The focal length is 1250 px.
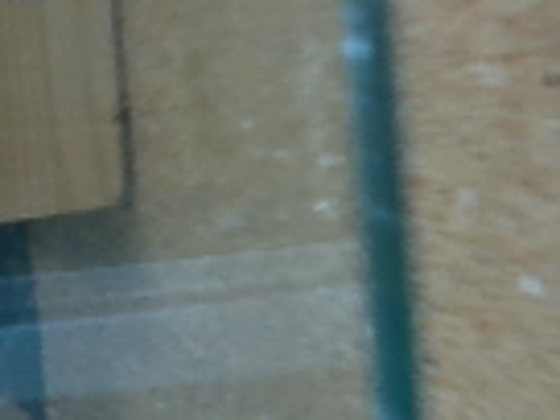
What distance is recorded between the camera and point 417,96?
6.74 inches

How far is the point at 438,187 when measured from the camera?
17.0 centimetres

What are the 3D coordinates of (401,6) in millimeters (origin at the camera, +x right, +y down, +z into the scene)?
(17, -28, 171)

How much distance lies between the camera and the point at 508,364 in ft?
0.534

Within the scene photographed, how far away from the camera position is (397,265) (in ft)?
0.265

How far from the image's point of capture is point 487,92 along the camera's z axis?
15.9cm

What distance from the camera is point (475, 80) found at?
160mm

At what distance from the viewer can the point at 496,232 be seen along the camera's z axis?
16.1cm

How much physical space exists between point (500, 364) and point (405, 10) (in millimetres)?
49

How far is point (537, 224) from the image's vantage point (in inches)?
6.07

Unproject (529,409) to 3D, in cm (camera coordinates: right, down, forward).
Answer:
(3.1, 2.5, 16.1)

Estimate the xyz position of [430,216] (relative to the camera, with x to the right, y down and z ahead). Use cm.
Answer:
(2.1, 0.1, 17.3)

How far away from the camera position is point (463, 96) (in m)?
0.163
